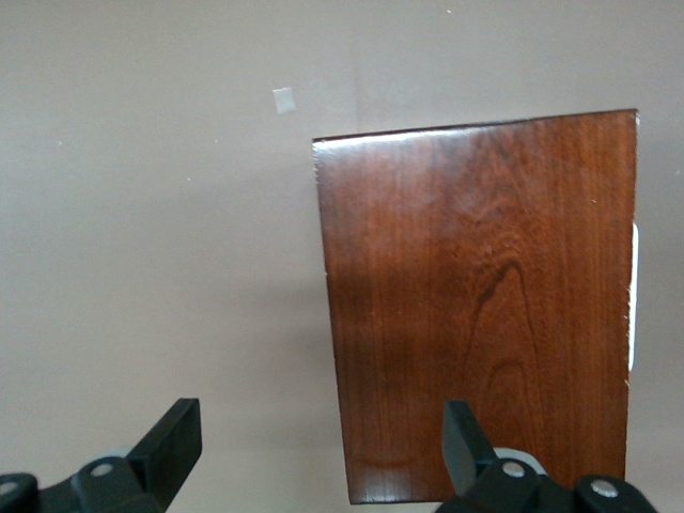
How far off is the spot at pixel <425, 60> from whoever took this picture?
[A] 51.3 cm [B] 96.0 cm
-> [A]
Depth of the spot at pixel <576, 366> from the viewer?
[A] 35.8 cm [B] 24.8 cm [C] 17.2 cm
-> [A]
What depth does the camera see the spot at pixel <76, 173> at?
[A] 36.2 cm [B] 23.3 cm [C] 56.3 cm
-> [C]
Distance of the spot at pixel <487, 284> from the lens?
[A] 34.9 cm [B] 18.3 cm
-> [A]
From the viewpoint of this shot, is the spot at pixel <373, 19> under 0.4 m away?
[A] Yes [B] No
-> [B]
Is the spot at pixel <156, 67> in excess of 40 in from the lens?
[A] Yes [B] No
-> [B]
